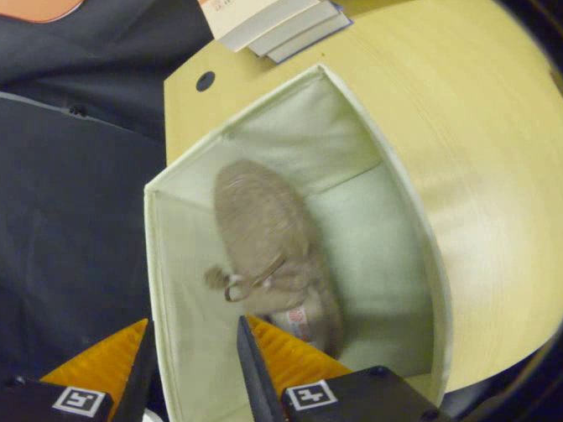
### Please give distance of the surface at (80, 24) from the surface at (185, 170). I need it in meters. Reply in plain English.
As the crow flies, the surface at (80, 24) to the surface at (185, 170) is 0.644 meters.

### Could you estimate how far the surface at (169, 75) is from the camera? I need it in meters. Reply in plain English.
The range from the camera to the surface at (169, 75) is 0.672 meters.

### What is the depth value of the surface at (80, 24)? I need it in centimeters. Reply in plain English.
The range from the camera to the surface at (80, 24) is 38.9 centimeters.

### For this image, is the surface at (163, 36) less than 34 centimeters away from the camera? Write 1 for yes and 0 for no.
0

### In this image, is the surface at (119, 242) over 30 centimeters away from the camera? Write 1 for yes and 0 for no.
1

